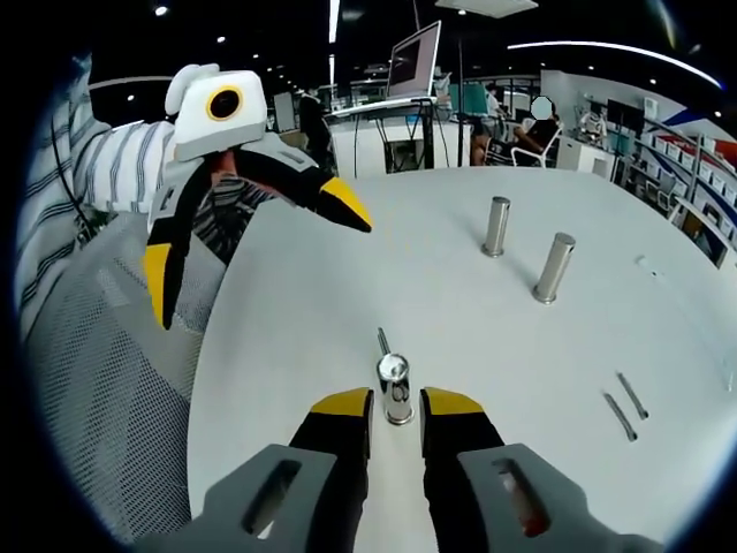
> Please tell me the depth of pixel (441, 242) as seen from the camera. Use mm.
Approximately 275 mm.
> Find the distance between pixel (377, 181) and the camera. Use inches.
Approximately 18.7 in.
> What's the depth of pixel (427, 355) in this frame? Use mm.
Approximately 165 mm.
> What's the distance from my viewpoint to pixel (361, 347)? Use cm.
Approximately 17.5 cm.
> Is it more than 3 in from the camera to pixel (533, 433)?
Yes.
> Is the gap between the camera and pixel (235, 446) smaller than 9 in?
Yes.
